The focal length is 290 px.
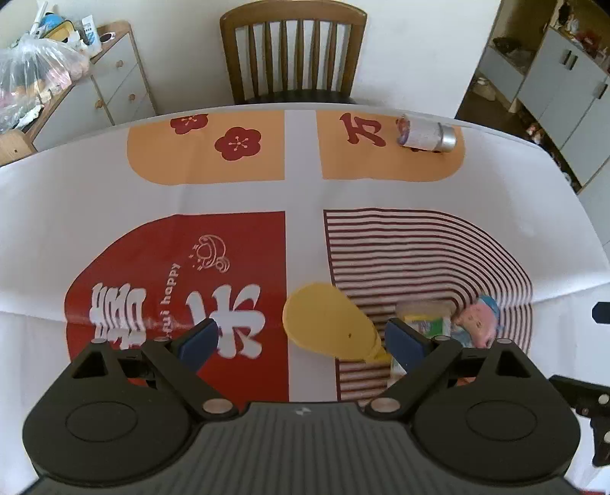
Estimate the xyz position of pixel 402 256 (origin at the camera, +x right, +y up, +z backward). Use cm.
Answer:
(9.2, -0.2, -25.0)

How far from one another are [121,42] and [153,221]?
790 mm

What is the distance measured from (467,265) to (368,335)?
0.131m

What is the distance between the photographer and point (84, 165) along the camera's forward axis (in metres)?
0.293

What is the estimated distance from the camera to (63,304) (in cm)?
20.7

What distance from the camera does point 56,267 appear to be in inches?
8.91

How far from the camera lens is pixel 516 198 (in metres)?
0.295

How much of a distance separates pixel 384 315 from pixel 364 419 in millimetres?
180

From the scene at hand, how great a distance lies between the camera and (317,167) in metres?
0.296

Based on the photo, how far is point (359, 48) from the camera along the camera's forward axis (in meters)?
0.754

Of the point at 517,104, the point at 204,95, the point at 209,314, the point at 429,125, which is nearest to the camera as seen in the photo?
the point at 209,314

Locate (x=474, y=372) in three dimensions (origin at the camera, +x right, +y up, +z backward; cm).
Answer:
(5.8, -4.0, -7.7)

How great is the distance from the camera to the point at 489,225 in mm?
272

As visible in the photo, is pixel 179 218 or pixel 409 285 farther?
pixel 179 218

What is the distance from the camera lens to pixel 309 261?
0.245 meters

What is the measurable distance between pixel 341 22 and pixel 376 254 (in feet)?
2.765

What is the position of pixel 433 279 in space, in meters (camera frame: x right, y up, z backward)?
(0.119, -0.023, -0.240)

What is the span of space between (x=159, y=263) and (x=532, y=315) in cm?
37.4

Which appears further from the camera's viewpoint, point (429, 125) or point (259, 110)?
point (259, 110)

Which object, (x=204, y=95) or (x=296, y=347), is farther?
(x=204, y=95)

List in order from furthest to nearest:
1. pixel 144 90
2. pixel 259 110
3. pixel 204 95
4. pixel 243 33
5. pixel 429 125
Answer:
1. pixel 204 95
2. pixel 144 90
3. pixel 243 33
4. pixel 259 110
5. pixel 429 125

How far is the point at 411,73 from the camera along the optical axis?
0.880m

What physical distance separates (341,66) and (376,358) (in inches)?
38.65
